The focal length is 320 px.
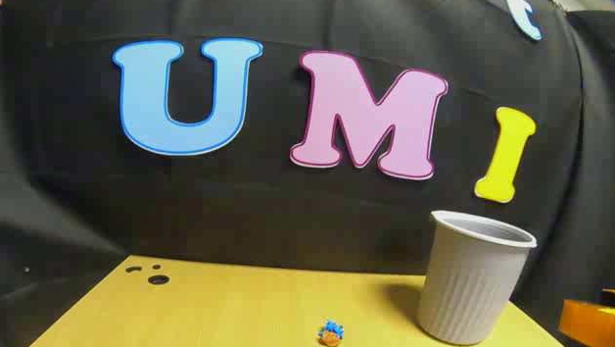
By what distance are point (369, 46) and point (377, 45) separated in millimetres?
20

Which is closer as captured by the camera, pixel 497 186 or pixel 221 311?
pixel 221 311

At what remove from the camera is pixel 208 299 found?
1.941ft

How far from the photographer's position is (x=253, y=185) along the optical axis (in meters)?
0.730

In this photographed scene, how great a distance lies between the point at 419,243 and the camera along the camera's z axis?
794 mm

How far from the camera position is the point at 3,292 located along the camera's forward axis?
471 mm

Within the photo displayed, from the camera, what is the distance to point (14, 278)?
513 mm

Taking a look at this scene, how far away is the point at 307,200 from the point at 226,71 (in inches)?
15.32

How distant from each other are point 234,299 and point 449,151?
0.650 m

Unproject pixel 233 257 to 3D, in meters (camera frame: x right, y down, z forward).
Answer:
(-0.189, 0.242, 0.760)

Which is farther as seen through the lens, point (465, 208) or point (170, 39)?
point (465, 208)

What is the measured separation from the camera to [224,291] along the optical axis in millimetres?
636

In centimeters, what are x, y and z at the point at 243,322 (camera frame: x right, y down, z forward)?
(-11.6, 31.6, 52.0)

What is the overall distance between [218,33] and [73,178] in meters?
0.550

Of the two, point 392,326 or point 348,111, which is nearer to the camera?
point 392,326

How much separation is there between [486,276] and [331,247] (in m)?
0.406

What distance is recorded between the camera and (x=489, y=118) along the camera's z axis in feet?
2.342

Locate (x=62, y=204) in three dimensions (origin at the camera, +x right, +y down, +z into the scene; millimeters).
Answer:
(-657, 56, 660)

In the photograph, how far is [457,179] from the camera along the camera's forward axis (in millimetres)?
752

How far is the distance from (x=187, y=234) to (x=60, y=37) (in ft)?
2.393

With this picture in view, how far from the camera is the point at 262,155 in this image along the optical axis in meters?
0.718
